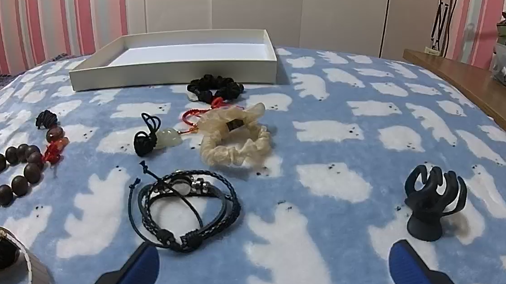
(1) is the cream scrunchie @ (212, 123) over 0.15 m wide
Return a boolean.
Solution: false
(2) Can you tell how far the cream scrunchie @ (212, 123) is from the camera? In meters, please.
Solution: about 0.253 m
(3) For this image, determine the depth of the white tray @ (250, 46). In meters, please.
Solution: about 0.549 m
